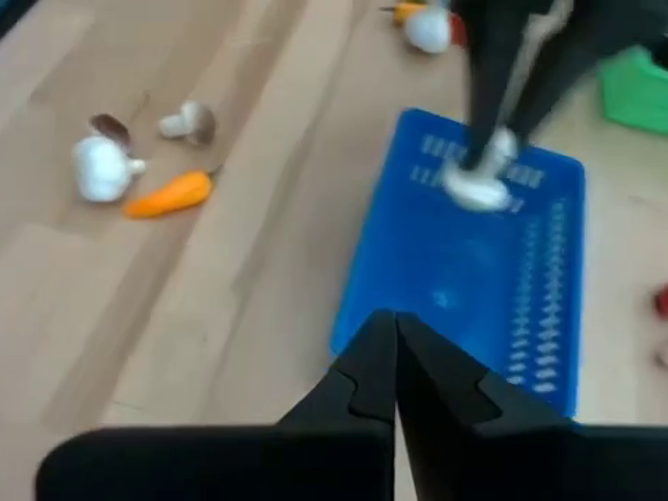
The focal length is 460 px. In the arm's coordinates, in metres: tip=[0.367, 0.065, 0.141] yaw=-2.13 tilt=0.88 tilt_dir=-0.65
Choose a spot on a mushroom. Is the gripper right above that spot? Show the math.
Mushroom: at (475, 188)
Spot straight below the gripper: (343, 427)
Offset right in the picture ≈ 0.045 m
Offset up in the picture ≈ 0.079 m
Picture right, in the arm's axes = (cos(yaw), sin(yaw)) = (cos(-2.13), sin(-2.13)) = (-0.531, -0.848)
Picture up, in the arm's axes = (-sin(yaw), cos(yaw)) = (0.848, -0.531)
Move = offset right · picture right + offset up · picture up = 0.045 · (-0.531, -0.848) + 0.079 · (0.848, -0.531) = (0.043, -0.080) m
New position = tip + move = (0.367, 0.065) + (0.043, -0.080) = (0.410, -0.015) m
Length of the move = √(0.043² + (-0.080)²) = 0.091 m
Lined up (within 0.02 m)? 0.091 ≥ 0.02, so no
